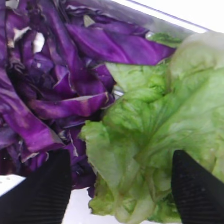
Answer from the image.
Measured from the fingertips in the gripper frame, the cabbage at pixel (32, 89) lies 0.06 m to the left, 0.03 m up and 0.04 m forward.
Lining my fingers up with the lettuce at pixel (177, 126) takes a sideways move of 0.03 m to the right.
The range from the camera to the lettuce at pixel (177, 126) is 0.11 m.
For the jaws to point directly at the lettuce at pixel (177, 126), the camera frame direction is up.
